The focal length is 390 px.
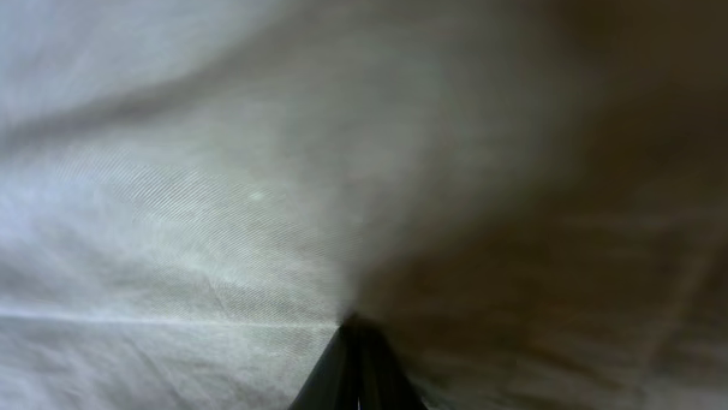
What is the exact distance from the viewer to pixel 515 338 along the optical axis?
0.079 metres

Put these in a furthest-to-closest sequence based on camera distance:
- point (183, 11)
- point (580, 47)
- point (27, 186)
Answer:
1. point (27, 186)
2. point (183, 11)
3. point (580, 47)

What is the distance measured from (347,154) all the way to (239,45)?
29 mm

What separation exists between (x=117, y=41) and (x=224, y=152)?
0.110ft

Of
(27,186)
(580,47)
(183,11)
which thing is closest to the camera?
(580,47)

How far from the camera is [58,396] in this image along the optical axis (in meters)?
0.136

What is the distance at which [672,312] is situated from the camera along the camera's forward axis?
0.207 feet

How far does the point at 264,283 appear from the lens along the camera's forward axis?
0.338 feet

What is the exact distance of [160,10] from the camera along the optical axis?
0.249 ft

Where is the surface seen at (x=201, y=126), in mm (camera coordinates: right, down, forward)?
(-37, -18, 87)

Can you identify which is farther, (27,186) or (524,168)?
(27,186)

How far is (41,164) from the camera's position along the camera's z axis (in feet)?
0.366

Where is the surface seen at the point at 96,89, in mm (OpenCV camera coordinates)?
(-66, -29, 95)

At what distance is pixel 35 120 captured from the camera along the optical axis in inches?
4.25

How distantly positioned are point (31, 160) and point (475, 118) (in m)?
0.126

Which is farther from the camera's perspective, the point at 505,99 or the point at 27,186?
the point at 27,186

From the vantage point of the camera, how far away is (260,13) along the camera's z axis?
0.068 meters

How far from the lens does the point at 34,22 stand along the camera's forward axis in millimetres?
93

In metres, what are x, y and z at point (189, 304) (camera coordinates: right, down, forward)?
(-0.051, 0.029, 0.112)

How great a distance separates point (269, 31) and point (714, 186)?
7.1 cm

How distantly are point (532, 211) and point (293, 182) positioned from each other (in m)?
0.047
